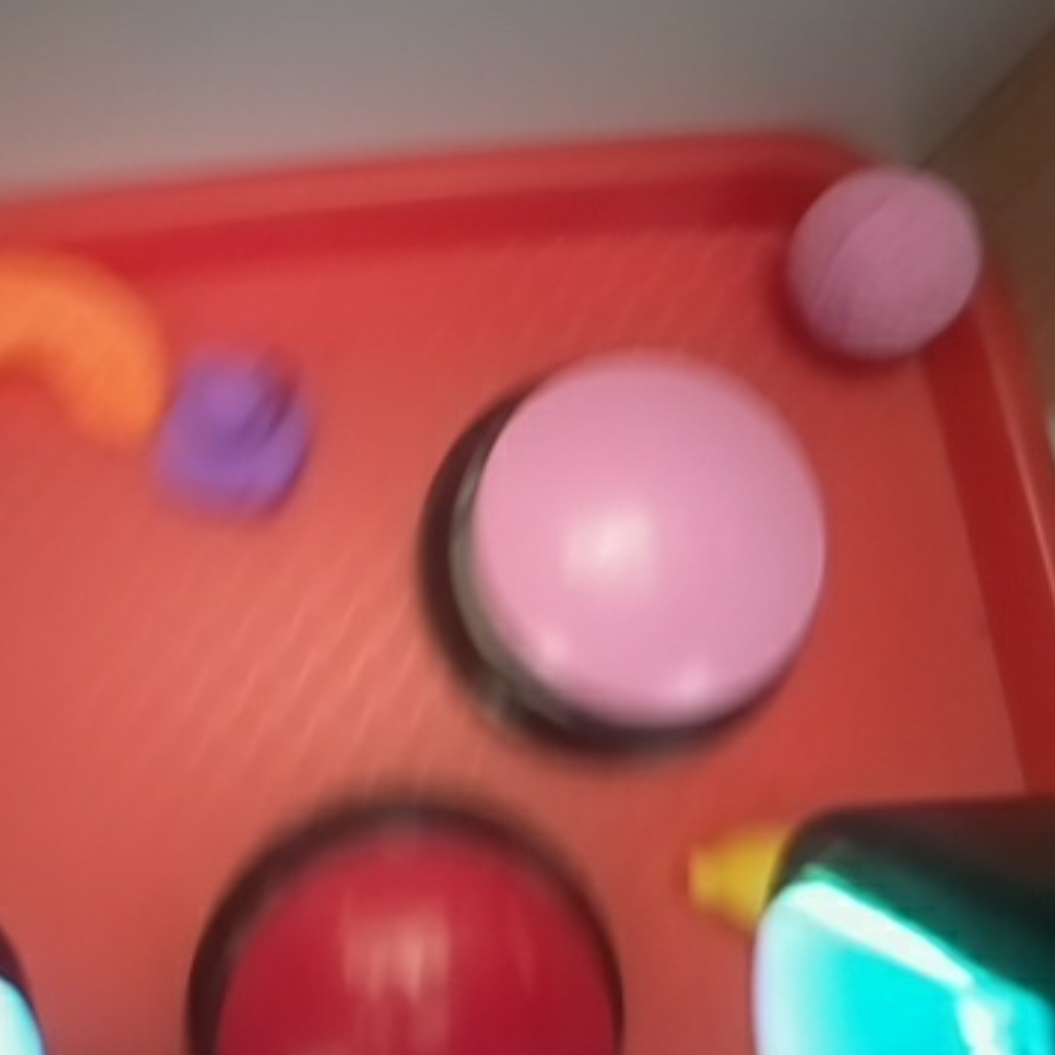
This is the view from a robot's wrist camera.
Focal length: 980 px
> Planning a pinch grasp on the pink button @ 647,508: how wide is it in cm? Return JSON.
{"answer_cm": 7.1}
